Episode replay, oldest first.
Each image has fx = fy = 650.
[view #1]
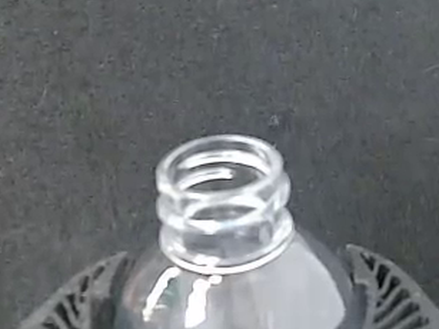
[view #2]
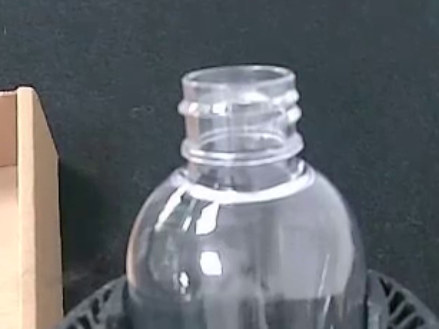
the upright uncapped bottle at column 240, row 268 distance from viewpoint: 12.3 centimeters
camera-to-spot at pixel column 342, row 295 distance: 12.9 centimeters
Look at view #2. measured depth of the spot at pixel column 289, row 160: 12.9 centimeters
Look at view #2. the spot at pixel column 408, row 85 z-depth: 35.8 centimeters
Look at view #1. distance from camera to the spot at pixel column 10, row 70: 28.7 centimeters
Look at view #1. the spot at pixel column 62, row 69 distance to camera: 28.6 centimeters
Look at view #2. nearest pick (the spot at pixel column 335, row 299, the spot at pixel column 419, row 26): the spot at pixel column 335, row 299
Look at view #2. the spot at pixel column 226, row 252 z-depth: 12.4 centimeters
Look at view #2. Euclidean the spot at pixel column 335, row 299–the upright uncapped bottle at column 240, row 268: 2.1 centimeters
